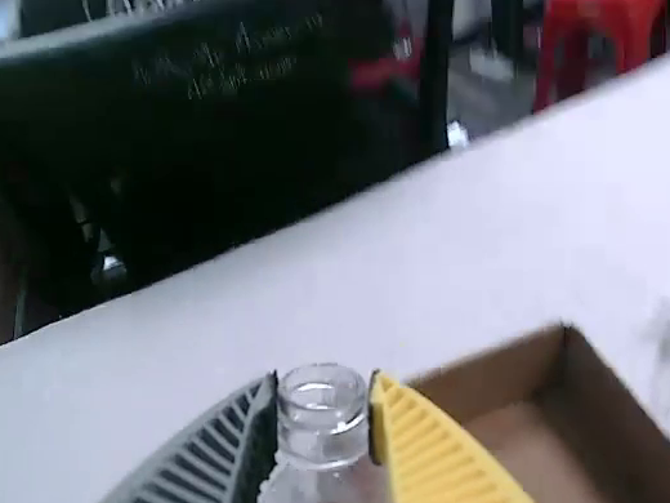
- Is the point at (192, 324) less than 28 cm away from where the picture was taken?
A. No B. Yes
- A. No
